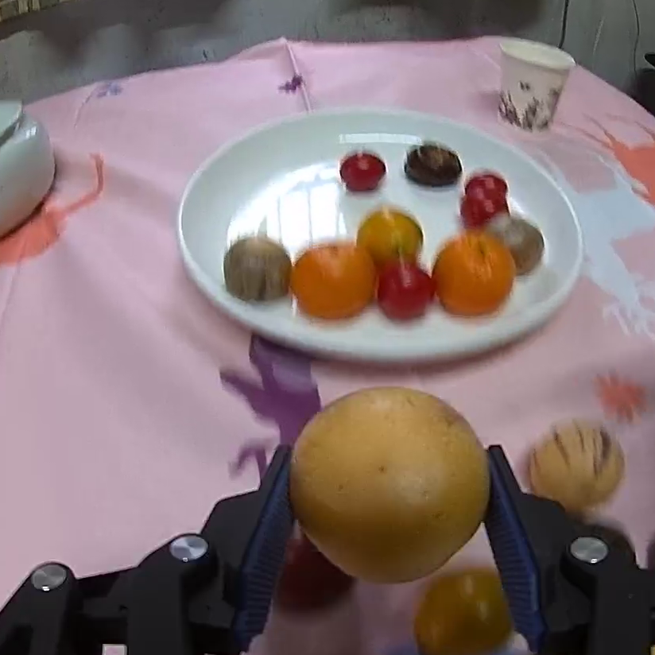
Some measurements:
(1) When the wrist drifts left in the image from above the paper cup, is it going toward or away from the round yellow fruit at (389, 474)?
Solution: toward
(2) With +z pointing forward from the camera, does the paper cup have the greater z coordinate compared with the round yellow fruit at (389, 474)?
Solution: yes
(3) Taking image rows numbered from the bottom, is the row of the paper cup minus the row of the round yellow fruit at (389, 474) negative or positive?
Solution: positive
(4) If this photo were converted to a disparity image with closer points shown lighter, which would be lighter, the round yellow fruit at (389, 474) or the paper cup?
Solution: the round yellow fruit
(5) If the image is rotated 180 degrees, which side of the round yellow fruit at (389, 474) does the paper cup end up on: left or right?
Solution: left
